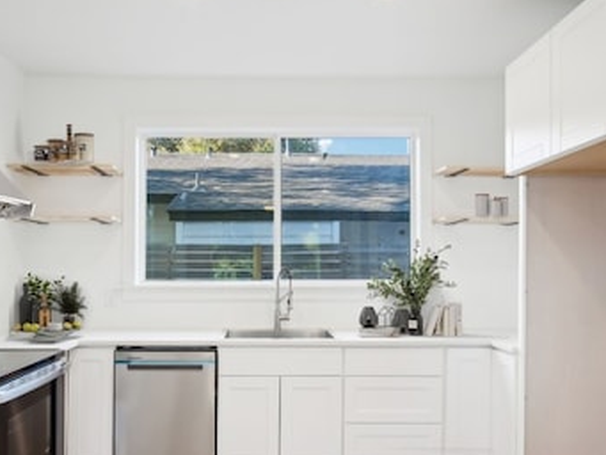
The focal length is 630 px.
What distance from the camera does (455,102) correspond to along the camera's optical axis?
4.45 metres

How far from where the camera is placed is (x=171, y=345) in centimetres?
358

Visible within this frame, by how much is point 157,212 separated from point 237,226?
0.57m

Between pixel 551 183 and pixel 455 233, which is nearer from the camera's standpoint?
pixel 551 183

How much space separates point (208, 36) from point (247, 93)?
80cm

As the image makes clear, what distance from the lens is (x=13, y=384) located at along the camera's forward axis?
2.51 m

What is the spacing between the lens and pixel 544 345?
3.34m

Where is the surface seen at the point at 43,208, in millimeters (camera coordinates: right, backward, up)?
(-1751, -4199, 123)

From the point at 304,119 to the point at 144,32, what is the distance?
50.1 inches

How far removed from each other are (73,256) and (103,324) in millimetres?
500

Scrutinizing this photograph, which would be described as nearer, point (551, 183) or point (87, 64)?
point (551, 183)

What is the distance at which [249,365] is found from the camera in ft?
11.9

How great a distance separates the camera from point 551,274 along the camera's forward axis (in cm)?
337

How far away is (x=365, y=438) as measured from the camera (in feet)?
12.1

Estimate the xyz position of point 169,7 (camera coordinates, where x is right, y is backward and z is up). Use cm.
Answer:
(-67, -323, 109)

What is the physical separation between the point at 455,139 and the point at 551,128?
1521mm

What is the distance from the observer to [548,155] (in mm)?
2956

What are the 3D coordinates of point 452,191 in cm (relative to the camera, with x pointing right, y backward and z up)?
(101, -441, 24)

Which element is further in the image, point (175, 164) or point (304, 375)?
point (175, 164)

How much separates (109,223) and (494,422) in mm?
2723

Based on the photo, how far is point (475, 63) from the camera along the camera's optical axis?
414 centimetres
